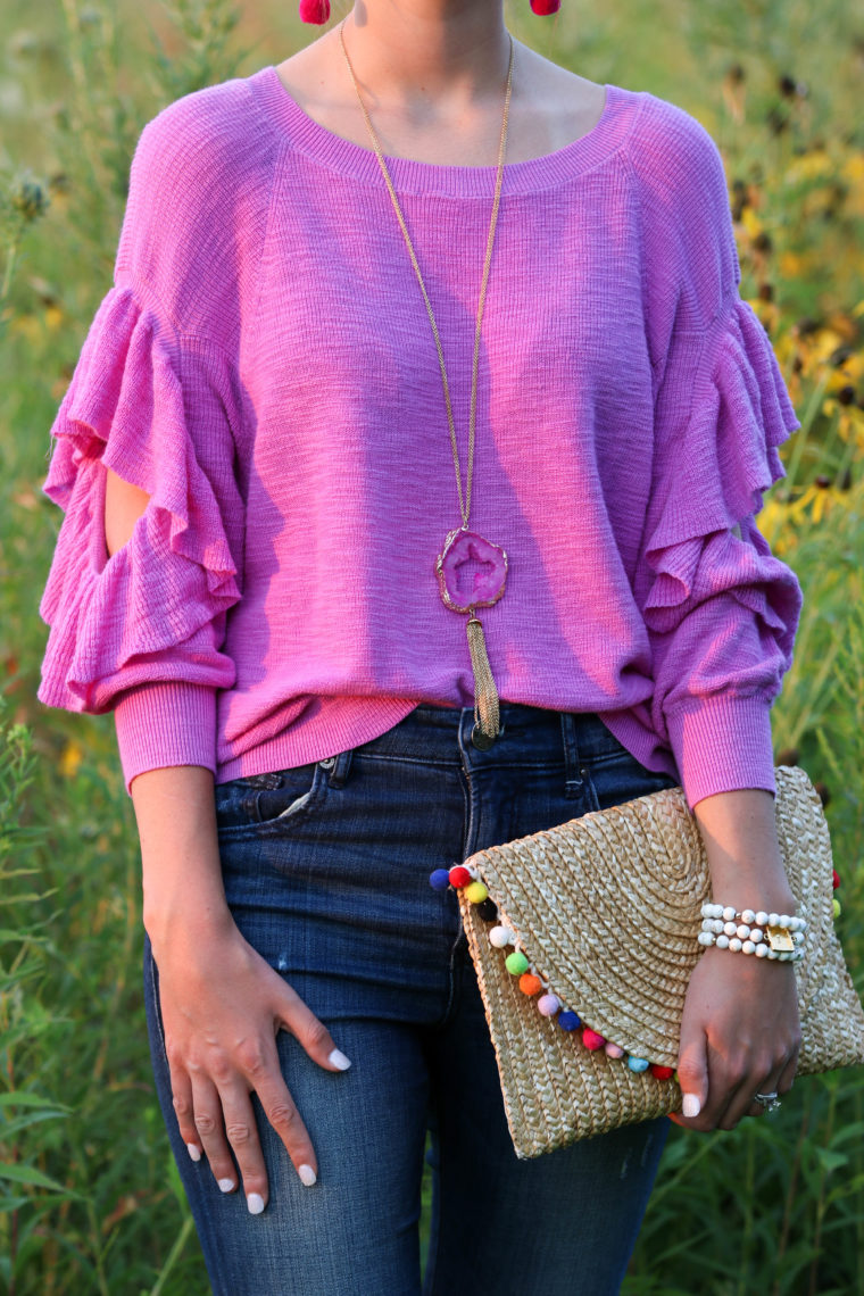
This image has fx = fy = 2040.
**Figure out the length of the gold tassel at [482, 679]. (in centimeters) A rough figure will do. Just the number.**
8

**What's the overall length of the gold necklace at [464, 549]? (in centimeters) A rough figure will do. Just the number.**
47

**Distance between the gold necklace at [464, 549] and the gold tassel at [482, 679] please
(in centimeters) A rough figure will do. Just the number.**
9

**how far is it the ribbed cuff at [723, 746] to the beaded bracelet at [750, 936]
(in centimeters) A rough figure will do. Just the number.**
13

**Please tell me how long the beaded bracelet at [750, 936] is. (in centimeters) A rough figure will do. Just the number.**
6

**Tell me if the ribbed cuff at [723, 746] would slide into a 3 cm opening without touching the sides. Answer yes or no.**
no

